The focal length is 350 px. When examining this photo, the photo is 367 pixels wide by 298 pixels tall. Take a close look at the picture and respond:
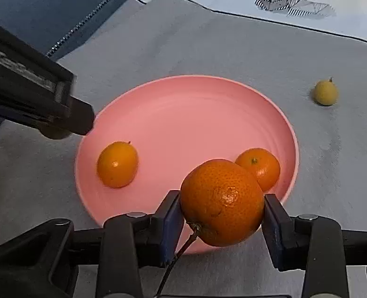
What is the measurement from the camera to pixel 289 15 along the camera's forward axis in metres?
0.475

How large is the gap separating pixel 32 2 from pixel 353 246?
1.391 ft

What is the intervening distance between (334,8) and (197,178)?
1.533 feet

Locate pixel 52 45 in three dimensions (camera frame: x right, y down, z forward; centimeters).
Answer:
(-17.6, -13.2, 42.8)

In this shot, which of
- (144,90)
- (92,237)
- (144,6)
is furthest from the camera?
(144,6)

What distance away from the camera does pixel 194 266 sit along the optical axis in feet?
0.871

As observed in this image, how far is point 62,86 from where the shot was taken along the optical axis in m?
0.133

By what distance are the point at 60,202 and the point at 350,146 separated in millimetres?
284

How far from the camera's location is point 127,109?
1.187 feet

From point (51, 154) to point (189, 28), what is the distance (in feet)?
0.852

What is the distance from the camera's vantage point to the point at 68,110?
0.138 m

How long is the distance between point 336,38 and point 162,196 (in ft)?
1.049

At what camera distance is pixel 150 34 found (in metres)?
0.467

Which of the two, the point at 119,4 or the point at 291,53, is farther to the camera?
the point at 119,4

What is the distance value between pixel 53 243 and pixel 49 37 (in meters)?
0.398

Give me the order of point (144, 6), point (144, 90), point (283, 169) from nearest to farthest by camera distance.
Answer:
point (283, 169), point (144, 90), point (144, 6)

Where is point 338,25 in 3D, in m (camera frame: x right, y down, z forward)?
(0.221, -0.177, 0.447)

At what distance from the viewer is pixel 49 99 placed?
0.126 meters

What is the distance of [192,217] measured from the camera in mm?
127

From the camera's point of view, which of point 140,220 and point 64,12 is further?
point 64,12

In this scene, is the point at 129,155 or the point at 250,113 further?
the point at 250,113

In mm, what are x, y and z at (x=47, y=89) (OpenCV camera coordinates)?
(-52, -21, 125)

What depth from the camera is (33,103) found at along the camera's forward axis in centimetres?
11.9
